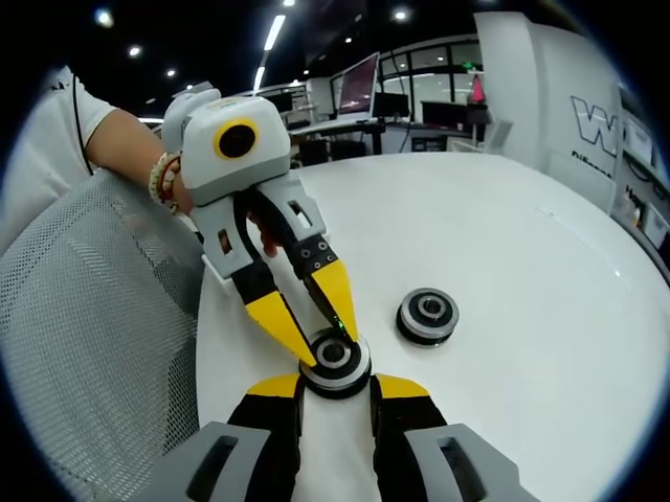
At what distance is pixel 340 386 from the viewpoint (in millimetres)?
107

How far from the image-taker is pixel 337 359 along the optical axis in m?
0.118

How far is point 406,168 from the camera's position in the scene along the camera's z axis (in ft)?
1.542

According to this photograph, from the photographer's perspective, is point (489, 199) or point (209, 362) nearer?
point (209, 362)

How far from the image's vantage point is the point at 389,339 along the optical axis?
14.5 cm

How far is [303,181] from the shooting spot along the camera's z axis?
0.439 m

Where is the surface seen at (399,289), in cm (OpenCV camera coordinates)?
(5.2, 1.9, 18.1)

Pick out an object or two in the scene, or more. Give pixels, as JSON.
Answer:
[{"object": "rubber ring", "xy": [333, 388]}]

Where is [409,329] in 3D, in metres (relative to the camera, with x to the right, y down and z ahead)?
(0.046, 0.041, 0.133)

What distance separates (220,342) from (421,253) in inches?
8.08

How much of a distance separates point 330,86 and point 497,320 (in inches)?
239.63

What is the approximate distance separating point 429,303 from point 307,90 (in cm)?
605.4

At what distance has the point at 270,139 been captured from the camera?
119 mm

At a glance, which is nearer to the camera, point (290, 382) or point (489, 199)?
point (290, 382)

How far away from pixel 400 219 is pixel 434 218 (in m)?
0.049

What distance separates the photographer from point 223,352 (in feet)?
0.472

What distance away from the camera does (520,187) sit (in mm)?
390
